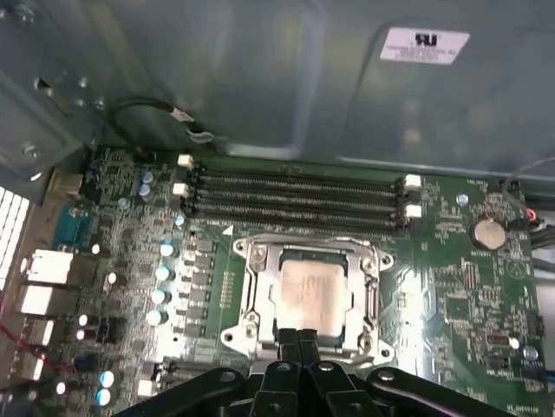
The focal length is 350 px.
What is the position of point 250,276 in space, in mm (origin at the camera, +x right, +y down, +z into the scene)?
(-16, 40, 213)

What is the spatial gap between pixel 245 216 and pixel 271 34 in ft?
0.383

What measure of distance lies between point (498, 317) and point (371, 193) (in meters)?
0.109

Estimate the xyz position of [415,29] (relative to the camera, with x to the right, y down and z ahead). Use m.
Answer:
(0.053, -0.068, 0.128)

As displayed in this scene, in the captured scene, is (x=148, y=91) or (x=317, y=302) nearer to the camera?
(x=148, y=91)

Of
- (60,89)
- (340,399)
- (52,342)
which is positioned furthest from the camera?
(52,342)

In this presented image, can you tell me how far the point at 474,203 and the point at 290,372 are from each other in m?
0.188

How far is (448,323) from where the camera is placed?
0.687 feet

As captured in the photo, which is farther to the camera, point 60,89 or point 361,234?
point 361,234

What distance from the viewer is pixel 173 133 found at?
0.724ft

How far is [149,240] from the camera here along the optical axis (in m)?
0.223

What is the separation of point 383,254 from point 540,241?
11.5cm

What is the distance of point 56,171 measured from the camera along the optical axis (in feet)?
0.682

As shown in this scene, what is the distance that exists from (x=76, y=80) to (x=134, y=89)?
2.7cm

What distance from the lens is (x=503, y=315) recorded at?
0.692 ft

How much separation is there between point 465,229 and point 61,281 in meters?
0.248

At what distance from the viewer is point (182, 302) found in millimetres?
211

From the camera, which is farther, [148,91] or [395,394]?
[148,91]

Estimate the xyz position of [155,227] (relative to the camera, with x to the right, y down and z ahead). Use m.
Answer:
(-0.079, 0.010, 0.226)

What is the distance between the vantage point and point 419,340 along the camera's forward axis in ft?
0.677

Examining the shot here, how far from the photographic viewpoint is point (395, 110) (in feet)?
0.580

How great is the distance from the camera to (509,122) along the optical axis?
0.577 ft

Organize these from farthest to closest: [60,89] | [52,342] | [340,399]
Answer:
[52,342] → [60,89] → [340,399]
